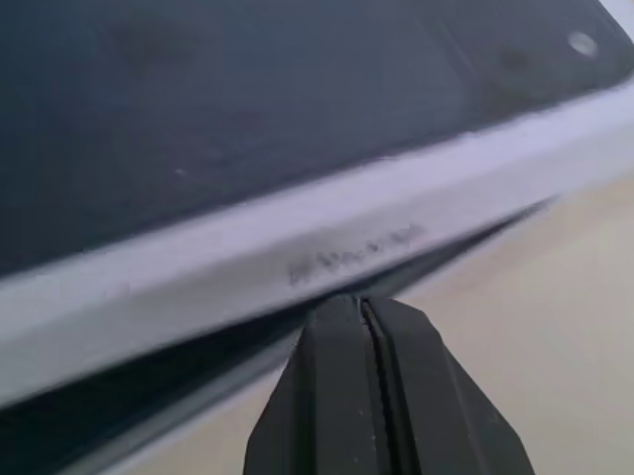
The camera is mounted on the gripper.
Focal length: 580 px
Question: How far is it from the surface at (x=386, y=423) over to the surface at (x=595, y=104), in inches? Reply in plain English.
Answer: approx 4.0 inches

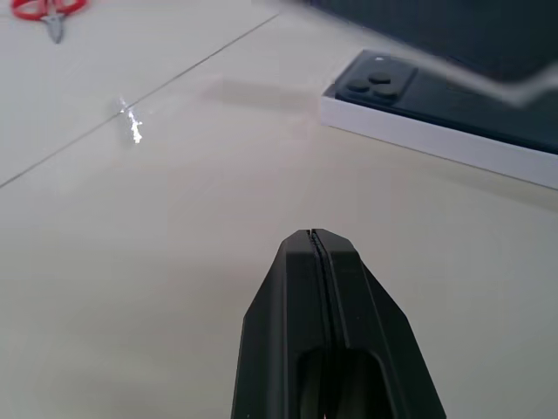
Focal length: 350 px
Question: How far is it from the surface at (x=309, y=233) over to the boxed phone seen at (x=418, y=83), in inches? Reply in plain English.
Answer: approx 7.7 inches

